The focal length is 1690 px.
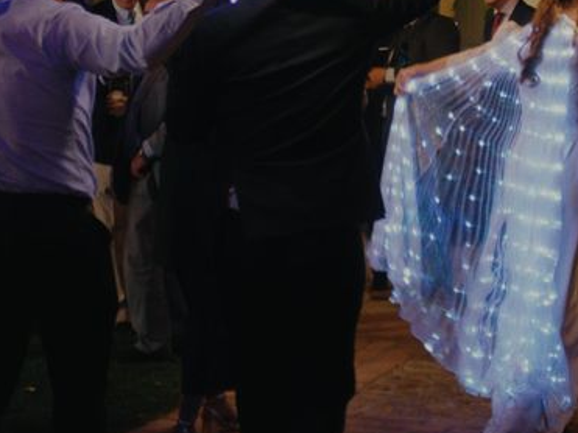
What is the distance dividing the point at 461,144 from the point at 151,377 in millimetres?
2108

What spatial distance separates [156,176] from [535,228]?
2.28 meters

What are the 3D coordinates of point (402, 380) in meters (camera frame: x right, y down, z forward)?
(0.60, 0.86, 8.90)

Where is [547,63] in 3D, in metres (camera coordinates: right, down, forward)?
(1.14, -0.68, 7.41)

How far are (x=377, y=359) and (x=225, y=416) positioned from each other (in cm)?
205

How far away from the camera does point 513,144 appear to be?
7.61 m

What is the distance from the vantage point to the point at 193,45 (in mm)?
4996

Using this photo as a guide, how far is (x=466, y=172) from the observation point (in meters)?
8.00

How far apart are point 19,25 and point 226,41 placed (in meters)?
0.74

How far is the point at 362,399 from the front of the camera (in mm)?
8436

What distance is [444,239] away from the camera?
8013 mm

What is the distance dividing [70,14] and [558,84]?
2.87 metres

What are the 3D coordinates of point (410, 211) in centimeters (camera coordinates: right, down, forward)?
(60, -3, 834)

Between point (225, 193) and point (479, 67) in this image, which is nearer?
point (225, 193)

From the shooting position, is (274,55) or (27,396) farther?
(27,396)

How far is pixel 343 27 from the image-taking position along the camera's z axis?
4.95m

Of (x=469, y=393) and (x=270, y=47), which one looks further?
(x=469, y=393)

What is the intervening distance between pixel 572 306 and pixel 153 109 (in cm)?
203

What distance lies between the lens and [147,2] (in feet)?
34.1

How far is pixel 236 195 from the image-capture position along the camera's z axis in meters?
5.04

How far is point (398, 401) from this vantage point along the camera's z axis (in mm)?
8384
